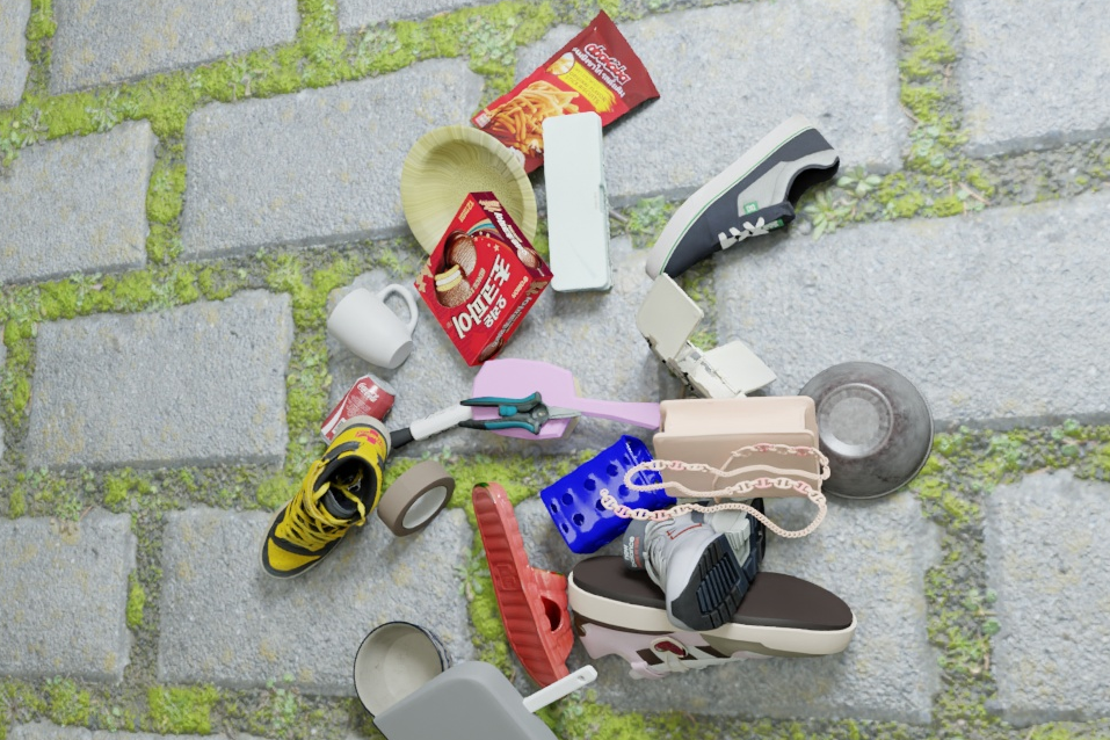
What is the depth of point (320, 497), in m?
1.200
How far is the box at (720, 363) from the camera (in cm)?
108.9
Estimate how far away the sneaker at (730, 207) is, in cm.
114.4
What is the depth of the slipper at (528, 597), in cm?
116.6
